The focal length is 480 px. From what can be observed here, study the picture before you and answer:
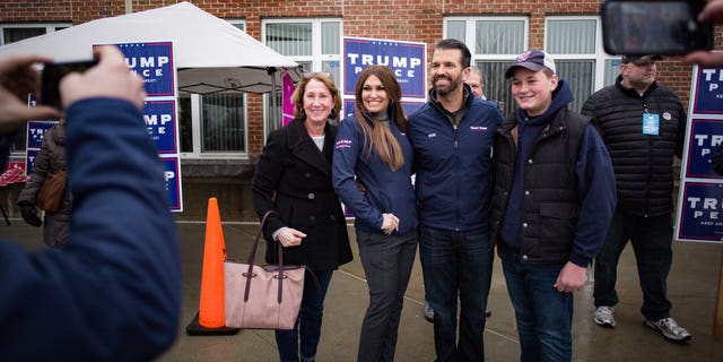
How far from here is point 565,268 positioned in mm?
2453

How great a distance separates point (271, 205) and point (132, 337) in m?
2.24

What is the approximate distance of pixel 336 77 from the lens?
8367mm

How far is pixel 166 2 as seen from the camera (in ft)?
26.7

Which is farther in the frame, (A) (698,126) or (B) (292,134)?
(A) (698,126)

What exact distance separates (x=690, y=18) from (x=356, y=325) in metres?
3.47

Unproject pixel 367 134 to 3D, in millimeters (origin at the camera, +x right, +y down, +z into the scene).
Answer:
(36, -271, 2797)

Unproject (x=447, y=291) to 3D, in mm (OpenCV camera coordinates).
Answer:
(530, 676, 2969)

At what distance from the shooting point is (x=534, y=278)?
258 cm

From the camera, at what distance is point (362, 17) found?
311 inches

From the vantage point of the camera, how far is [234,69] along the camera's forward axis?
650 centimetres

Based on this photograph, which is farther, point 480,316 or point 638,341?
point 638,341

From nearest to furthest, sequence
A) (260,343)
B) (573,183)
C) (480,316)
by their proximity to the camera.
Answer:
(573,183), (480,316), (260,343)

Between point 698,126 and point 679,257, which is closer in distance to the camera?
point 698,126

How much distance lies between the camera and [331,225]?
2.89 meters

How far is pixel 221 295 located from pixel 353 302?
125 cm

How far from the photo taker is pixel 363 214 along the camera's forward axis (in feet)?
8.69

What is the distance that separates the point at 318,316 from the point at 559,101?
1854mm

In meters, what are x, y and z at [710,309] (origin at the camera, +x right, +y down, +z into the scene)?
(3.09, 1.14, 4.29)

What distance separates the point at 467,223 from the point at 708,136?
7.37ft

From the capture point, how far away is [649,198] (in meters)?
3.65

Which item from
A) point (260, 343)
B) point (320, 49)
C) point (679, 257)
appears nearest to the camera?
point (260, 343)

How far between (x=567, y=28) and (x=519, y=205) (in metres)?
6.47
